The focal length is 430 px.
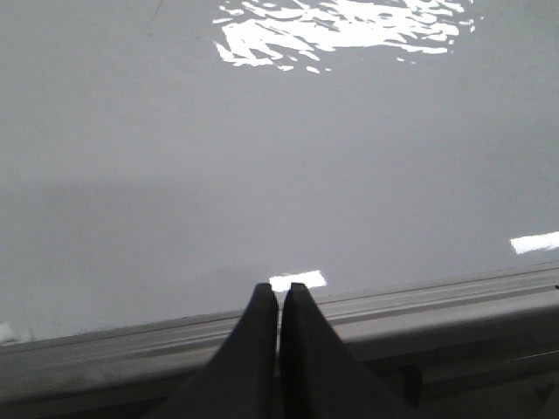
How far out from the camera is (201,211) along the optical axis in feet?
0.59

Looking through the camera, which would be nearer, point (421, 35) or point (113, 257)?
point (113, 257)

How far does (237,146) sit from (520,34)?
0.15 metres

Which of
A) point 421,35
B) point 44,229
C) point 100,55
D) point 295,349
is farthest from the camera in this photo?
point 421,35

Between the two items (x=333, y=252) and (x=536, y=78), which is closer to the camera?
(x=333, y=252)

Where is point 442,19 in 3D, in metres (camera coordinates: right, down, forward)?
(0.082, -0.086, 0.218)

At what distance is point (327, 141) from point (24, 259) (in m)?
0.13

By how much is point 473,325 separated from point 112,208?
15.3 centimetres

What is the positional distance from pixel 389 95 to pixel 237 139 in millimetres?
76

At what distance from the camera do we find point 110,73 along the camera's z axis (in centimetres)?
19.0

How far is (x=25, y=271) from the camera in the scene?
16.6 centimetres

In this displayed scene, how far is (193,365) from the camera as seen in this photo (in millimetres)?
156

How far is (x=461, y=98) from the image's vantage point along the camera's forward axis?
8.20 inches

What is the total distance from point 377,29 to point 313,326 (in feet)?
0.54

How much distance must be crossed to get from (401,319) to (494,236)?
0.202 feet

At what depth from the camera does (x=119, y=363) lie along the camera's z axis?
15.4 cm

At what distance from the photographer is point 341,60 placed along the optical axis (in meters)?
0.20

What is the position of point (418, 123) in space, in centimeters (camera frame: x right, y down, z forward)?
(6.5, -3.1, 20.3)

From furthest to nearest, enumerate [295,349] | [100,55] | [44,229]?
1. [100,55]
2. [44,229]
3. [295,349]

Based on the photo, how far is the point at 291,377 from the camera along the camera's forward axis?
0.10 metres

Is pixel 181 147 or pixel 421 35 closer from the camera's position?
pixel 181 147

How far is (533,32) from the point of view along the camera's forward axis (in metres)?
0.22

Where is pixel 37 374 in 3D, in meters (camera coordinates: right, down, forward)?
(-0.084, 0.064, 0.149)
